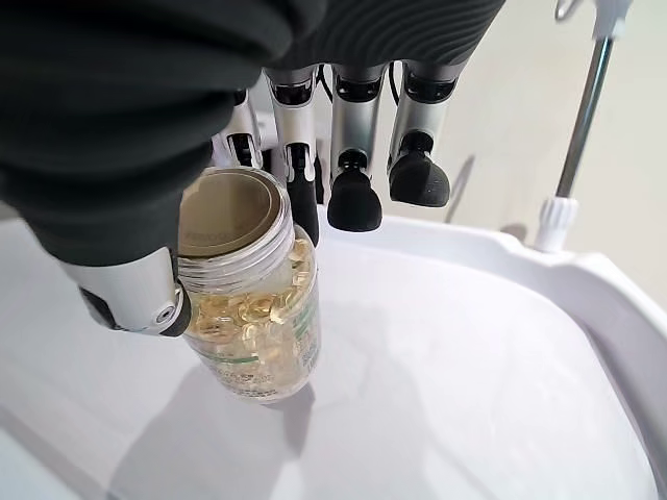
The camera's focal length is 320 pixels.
closer to camera: pixel <89, 113> or pixel <245, 347>?
I'd say pixel <89, 113>.
closer to camera: pixel <287, 281> or pixel <144, 308>?
I'd say pixel <144, 308>.
closer to camera: pixel <261, 208> or pixel <39, 150>?
I'd say pixel <39, 150>.
How far apart, point to point, are pixel <261, 208> and the bottle located at <249, 301> in metres?
Roughly 0.030 metres.
the depth at the bottle located at <249, 301> in metres?
Estimated at 0.103 metres.
What's the camera's distance to pixel <293, 331> in metres?
It's 0.118 metres away.
